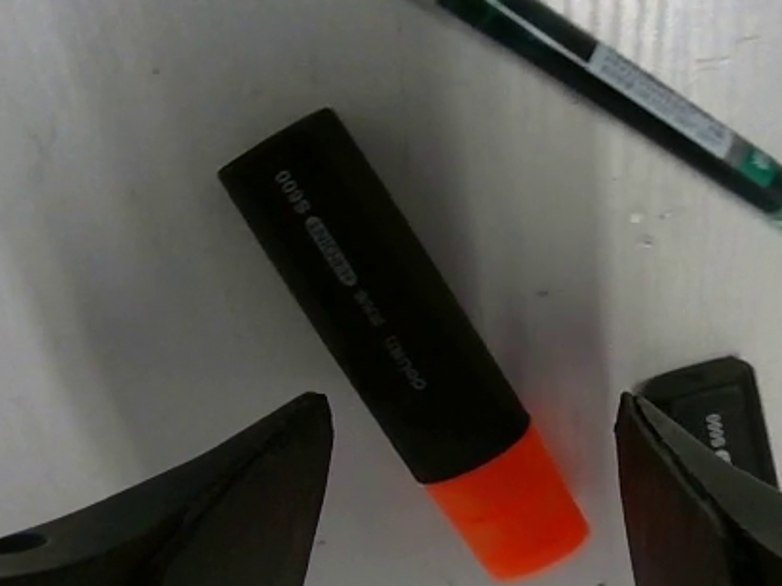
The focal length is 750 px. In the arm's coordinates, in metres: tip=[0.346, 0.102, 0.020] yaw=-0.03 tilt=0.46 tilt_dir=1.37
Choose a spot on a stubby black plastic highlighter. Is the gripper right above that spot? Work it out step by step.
Stubby black plastic highlighter: at (379, 330)
Going straight down, the gripper lands at: (471, 411)
Gap right in the image ≈ -0.017 m
Gap up in the image ≈ 0.020 m
Image right, in the arm's axes = (cos(yaw), sin(yaw)) = (cos(-0.03), sin(-0.03)) = (1.000, -0.030)
Image up, in the arm's axes = (-sin(yaw), cos(yaw)) = (0.030, 1.000)
Move = gap right · image right + gap up · image up = -0.017 · (1.000, -0.030) + 0.020 · (0.030, 1.000) = (-0.016, 0.021) m
New position = tip + move = (0.346, 0.102) + (-0.016, 0.021) = (0.330, 0.123) m
Distance to move = √((-0.016)² + 0.021²) = 0.026 m
Lined up (within 0.02 m)? 0.026 ≥ 0.02, so no
